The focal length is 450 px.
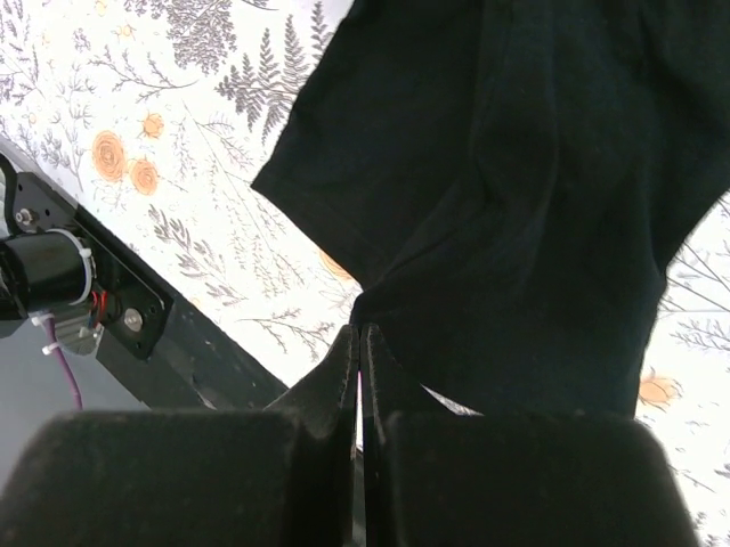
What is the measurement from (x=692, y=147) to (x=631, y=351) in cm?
9.6

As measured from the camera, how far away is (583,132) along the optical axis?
0.190m

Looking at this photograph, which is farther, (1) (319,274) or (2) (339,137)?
(1) (319,274)

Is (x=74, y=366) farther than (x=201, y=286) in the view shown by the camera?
Yes

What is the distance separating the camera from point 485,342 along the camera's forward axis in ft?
0.725

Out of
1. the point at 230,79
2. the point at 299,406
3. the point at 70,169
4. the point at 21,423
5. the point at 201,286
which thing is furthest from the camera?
the point at 21,423

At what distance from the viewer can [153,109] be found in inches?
12.58

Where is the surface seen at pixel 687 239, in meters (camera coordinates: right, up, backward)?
(0.147, 0.018, -0.203)

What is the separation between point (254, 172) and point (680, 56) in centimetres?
23.1

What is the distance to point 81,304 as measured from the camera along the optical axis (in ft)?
1.271

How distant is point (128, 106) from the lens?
0.329 meters

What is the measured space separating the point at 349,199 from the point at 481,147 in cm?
8.7

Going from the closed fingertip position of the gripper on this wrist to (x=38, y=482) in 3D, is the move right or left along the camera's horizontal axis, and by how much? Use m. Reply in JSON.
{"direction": "left", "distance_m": 0.022}

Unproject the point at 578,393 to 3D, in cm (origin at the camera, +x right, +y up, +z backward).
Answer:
(10.4, -5.6, -21.8)

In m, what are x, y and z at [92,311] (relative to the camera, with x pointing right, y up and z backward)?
(-0.238, -0.029, -0.389)

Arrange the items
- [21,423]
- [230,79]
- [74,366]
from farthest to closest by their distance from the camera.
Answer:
[21,423] > [74,366] > [230,79]

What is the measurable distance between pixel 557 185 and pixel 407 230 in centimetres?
8.1

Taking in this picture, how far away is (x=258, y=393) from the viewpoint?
0.336 m

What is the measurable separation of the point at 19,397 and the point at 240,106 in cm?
42.9

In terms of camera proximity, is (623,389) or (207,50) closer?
(623,389)

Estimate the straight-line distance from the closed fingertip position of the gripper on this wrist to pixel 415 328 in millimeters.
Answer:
74

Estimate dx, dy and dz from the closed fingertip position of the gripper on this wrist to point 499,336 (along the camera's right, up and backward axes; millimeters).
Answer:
(67, -9, -71)

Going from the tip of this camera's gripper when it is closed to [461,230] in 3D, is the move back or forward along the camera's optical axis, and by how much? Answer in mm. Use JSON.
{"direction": "forward", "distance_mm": 63}

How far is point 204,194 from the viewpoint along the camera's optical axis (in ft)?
1.036

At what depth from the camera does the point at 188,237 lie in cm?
33.1

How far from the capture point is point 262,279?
0.310 meters
